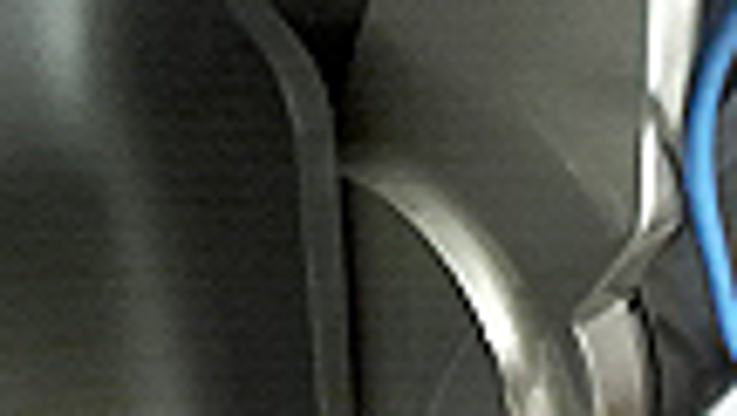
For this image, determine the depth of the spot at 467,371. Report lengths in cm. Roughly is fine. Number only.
13
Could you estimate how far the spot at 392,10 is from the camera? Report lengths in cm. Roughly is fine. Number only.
13
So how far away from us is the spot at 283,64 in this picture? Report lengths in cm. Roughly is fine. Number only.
13
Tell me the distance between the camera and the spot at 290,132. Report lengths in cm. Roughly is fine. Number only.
13
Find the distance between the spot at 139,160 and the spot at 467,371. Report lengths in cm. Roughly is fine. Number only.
9
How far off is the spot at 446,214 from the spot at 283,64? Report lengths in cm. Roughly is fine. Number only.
5
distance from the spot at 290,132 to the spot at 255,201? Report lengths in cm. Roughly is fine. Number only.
2
